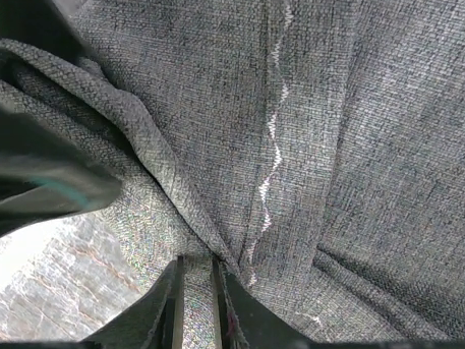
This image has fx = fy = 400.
Input: Estimate how much forward motion is left before the fingertips draw even with the cloth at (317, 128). Use cm. No need to be exact. Digits only.
Output: 4
Input: How far apart sideways are the gripper tips and the cloth, and in what direction? Use cm. No need to be exact. Digits only. Use signs: + is left.
Output: -4
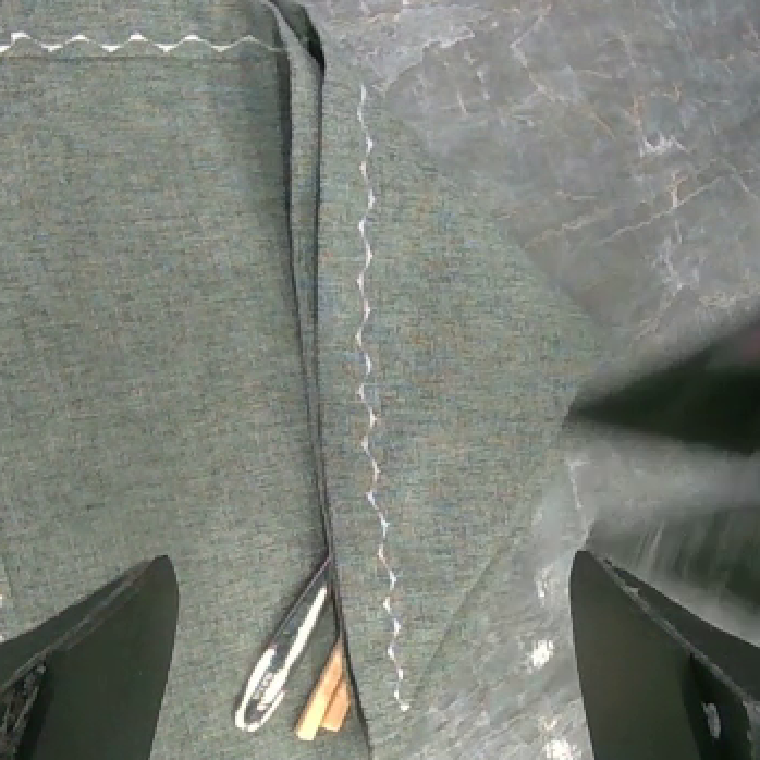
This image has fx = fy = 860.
Input: Estimate how much forward motion is left before the fingertips draw even with the grey napkin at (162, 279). Use cm. No need to be exact. Digits only.
Output: 19
Input: How far apart sideways are the gripper tips and the grey napkin, and in what direction? Use cm. No need to be exact. Digits only. Count left as positive.
Output: 8
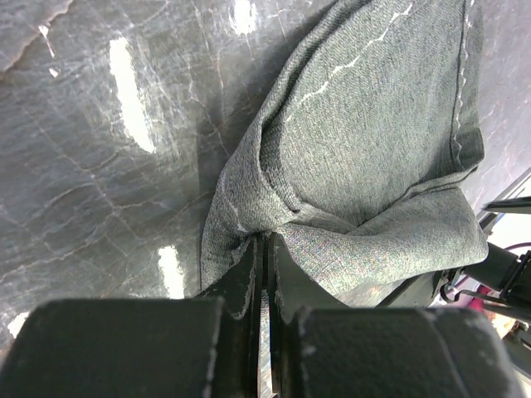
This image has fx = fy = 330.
Input: Estimate how much forward motion is left before the fingertips draw even with the cloth at (354, 155). Use cm. No need to be exact. Digits only.
Output: 6
Input: How far apart sideways are the gripper tips and the cloth at (354, 155), and in what direction? Use cm. No need to be exact. Digits only. Use signs: + is left.
Output: -5
